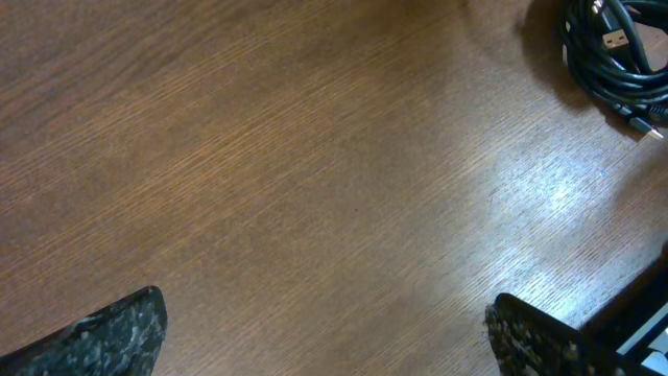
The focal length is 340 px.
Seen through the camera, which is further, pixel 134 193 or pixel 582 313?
pixel 582 313

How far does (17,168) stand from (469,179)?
0.282 m

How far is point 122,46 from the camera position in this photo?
0.681ft

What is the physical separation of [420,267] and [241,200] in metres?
0.126

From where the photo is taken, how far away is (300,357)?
0.697 feet

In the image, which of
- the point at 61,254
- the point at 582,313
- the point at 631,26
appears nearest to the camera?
the point at 61,254

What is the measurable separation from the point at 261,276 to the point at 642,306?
0.912ft

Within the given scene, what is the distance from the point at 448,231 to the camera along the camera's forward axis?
0.768 feet

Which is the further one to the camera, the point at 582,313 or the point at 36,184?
the point at 582,313

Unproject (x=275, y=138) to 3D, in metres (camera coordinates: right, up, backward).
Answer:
(-0.038, 0.032, -0.219)

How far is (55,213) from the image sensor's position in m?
0.195

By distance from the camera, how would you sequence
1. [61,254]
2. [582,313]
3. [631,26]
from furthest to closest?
[582,313]
[631,26]
[61,254]

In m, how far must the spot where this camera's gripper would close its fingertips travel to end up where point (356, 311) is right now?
0.134

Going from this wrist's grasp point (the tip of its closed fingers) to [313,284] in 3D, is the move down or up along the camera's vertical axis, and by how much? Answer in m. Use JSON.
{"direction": "down", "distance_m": 0.028}

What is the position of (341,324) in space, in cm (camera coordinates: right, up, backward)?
(0.5, -8.7, -21.8)

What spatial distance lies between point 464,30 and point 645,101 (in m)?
0.140

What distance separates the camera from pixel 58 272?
19.4 cm

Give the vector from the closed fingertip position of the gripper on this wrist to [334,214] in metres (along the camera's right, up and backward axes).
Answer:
(0.001, 0.017, -0.127)

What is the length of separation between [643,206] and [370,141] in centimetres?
22.5

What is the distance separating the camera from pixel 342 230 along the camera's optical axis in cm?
22.2

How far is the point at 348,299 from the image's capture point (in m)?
0.220

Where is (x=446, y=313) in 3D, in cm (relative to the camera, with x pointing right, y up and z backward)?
(7.6, -8.5, -23.0)

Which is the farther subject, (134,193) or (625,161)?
(625,161)

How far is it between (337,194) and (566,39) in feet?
0.680

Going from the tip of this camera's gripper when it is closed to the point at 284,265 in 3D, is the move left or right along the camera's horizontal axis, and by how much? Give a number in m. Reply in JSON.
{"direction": "left", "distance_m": 0.031}

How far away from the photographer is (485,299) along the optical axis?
235 mm

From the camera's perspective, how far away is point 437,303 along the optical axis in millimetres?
229
